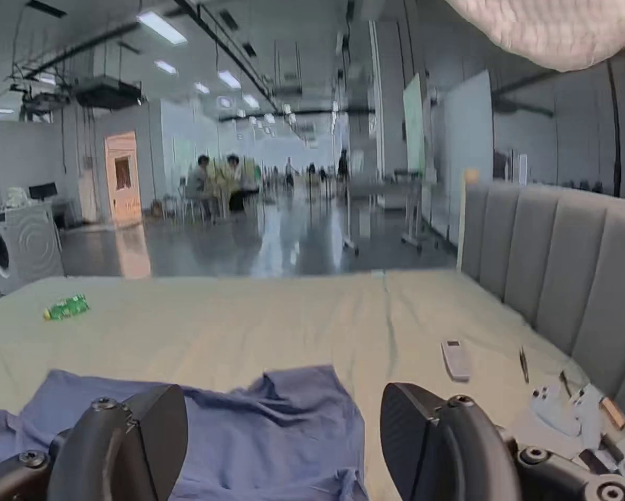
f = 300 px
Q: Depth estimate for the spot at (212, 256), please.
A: The camera is 132.7 inches from the spot at (212, 256).
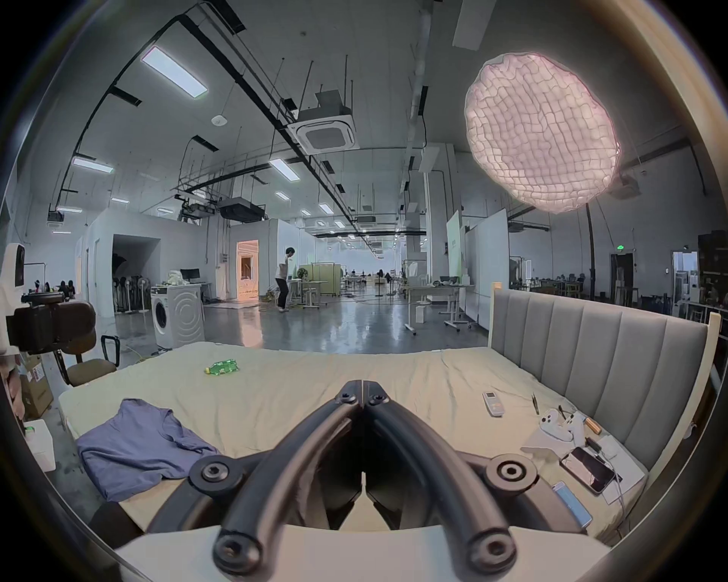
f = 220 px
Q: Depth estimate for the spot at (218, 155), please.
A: The camera is 201.4 inches from the spot at (218, 155).
